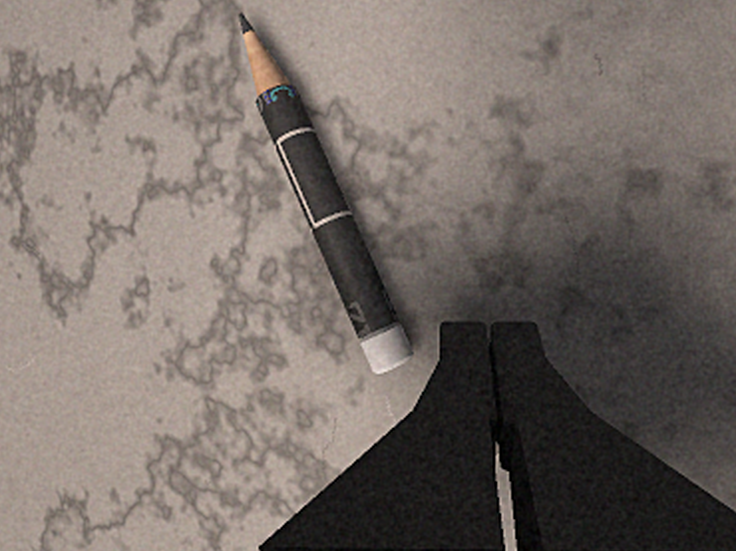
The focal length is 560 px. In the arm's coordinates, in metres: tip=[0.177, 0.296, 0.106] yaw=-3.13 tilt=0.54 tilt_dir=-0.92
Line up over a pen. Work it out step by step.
Pen: at (327, 211)
Going straight down, the gripper lands at: (497, 335)
Offset right in the picture ≈ -0.038 m
Offset up in the picture ≈ 0.027 m
Picture right, in the arm's axes = (cos(yaw), sin(yaw)) = (cos(-3.13), sin(-3.13)) = (-1.000, -0.012)
Picture up, in the arm's axes = (-sin(yaw), cos(yaw)) = (0.012, -1.000)
Move = offset right × picture right + offset up × picture up = -0.038 × (-1.000, -0.012) + 0.027 × (0.012, -1.000) = (0.038, -0.027) m
Goal = tip + move = (0.177, 0.296) + (0.038, -0.027) = (0.215, 0.269) m
Distance to move = √(0.038² + (-0.027)²) = 0.047 m
Lined up before the move (within 0.02 m)? 0.047 ≥ 0.02, so no
